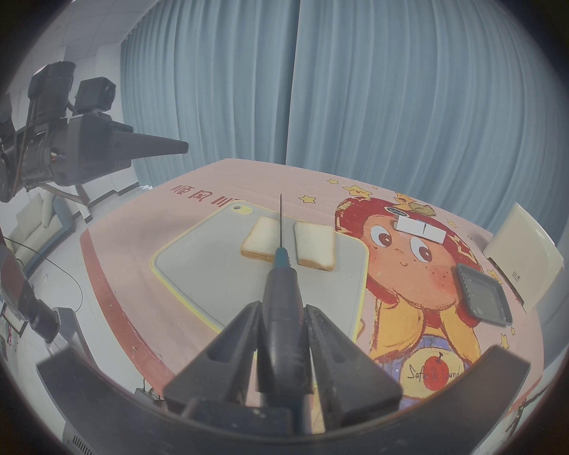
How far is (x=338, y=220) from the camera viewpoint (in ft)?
0.89

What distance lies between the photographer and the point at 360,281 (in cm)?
16.7

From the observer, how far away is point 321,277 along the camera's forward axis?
0.17m

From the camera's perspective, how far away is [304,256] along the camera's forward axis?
0.611 feet

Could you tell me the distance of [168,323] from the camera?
11.3 centimetres

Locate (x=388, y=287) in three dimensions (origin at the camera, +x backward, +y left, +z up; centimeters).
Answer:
(-16.3, -13.0, -7.4)

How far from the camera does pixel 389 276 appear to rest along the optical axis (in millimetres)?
176

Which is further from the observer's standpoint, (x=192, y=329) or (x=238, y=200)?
(x=238, y=200)

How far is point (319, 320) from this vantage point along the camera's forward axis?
69 millimetres

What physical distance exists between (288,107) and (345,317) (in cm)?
107.6

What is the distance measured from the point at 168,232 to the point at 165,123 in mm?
1902

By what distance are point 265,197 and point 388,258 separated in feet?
0.84

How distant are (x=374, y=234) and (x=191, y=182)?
461 millimetres

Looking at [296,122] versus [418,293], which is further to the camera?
[296,122]

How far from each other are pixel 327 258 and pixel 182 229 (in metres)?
0.23

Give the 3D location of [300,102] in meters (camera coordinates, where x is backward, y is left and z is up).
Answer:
(-0.754, -0.097, 0.735)

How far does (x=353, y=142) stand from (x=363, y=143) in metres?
0.06

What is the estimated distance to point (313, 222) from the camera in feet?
0.86

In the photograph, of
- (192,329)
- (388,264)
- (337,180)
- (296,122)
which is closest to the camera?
(192,329)

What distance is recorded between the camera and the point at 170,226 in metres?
0.23

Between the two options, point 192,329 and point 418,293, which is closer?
point 192,329

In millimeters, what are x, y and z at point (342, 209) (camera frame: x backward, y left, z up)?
(-306, -121, 37)

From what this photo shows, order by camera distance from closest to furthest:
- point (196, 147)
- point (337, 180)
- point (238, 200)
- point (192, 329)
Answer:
point (192, 329) < point (238, 200) < point (337, 180) < point (196, 147)
